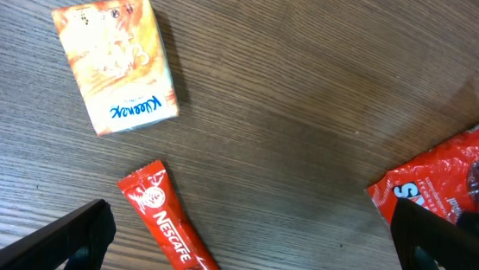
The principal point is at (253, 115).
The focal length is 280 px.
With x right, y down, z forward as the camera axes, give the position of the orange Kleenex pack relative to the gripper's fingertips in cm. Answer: -8.0, -7.7, 6.3
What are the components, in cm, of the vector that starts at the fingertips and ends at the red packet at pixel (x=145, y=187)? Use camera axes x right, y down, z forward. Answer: -7.4, 1.7, 10.0
